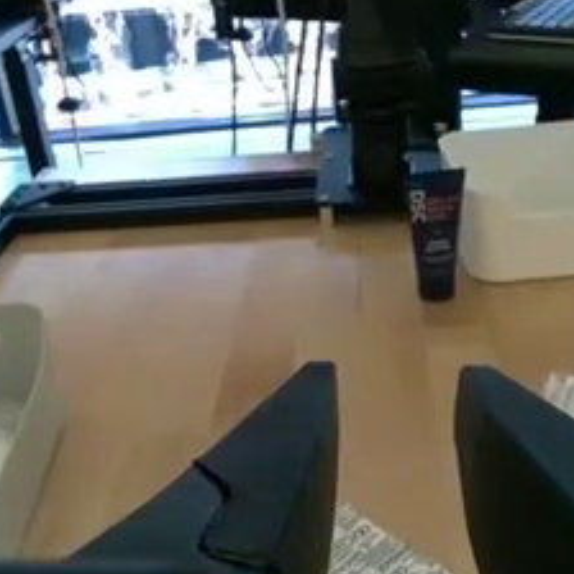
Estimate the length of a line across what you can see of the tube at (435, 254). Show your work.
Real span ~ 10.1 cm
Edge pixels: (435, 172), (435, 301)
Apparent span = 301 - 172 = 129 px
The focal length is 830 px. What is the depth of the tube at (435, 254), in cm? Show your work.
Depth = focal length * real span / apparent span = 830 * 10.1 / 129 = 65.0 cm
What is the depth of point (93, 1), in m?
3.163
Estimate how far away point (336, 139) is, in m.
0.891
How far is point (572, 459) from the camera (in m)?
0.077
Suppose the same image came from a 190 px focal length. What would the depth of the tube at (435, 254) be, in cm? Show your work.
Depth = focal length * real span / apparent span = 190 * 10.1 / 129 = 14.9 cm
